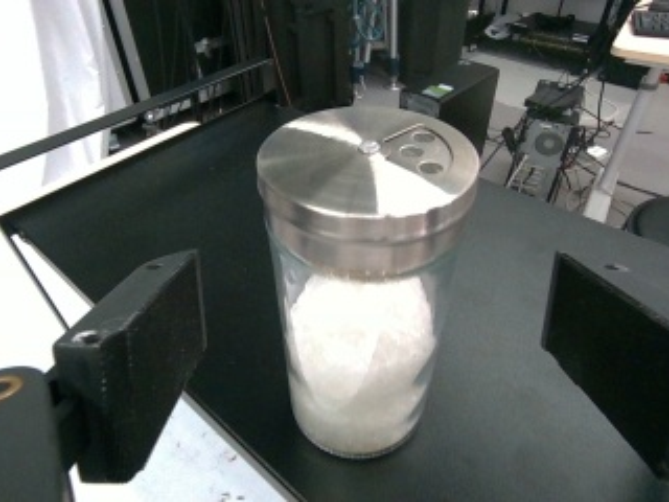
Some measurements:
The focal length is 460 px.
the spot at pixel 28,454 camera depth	5cm.
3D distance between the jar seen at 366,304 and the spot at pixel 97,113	182cm.
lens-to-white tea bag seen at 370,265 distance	No white tea bag in this image.
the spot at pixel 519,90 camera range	244cm.
